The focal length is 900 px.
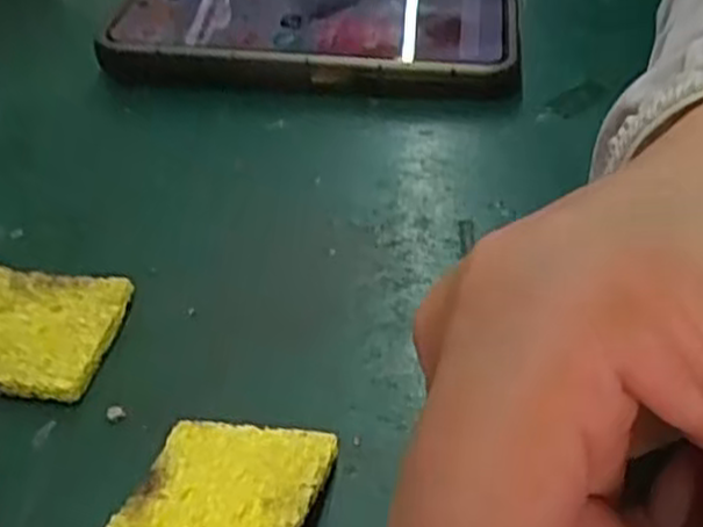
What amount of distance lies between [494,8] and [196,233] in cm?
15.7

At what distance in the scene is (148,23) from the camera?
35.6 cm

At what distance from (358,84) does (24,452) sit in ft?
0.570

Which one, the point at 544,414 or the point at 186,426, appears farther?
the point at 186,426

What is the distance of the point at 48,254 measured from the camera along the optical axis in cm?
28.1

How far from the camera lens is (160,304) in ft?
0.859

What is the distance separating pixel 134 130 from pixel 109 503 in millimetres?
156

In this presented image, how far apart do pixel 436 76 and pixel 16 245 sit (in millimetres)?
151

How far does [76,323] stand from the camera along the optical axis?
0.249 m

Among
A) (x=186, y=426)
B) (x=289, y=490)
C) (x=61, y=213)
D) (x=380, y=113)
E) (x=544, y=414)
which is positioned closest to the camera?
(x=544, y=414)

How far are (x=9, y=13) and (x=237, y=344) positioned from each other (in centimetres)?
24.1

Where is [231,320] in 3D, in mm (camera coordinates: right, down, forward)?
(-32, 16, 254)

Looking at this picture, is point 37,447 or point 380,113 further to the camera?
point 380,113

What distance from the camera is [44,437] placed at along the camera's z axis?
0.228m

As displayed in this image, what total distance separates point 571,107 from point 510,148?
3.3 centimetres

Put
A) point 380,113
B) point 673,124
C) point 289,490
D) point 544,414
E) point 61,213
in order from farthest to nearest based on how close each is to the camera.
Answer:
point 380,113 → point 61,213 → point 289,490 → point 673,124 → point 544,414

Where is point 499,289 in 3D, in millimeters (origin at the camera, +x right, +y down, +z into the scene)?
(19, 3, 111)

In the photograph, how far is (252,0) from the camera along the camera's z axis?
0.363m

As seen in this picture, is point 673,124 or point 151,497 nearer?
point 673,124

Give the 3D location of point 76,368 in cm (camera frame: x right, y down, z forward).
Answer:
(-6.8, 2.6, 23.6)

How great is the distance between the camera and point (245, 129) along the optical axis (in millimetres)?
322

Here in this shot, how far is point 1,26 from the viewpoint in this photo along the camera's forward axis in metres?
0.405

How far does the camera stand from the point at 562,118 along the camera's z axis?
0.317 metres
